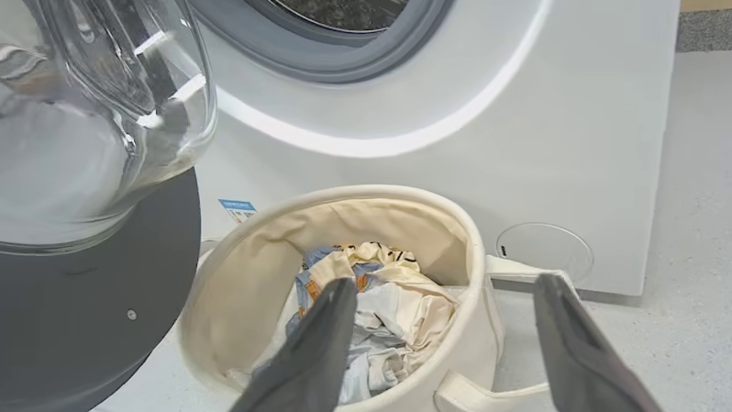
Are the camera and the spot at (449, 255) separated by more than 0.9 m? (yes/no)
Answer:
no
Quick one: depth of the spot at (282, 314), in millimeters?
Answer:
about 568 mm
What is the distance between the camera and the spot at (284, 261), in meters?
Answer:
about 0.57 m
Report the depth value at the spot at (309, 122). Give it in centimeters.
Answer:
about 55 cm
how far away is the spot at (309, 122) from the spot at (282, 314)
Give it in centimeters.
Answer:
about 23 cm
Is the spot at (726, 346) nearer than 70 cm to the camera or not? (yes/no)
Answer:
yes
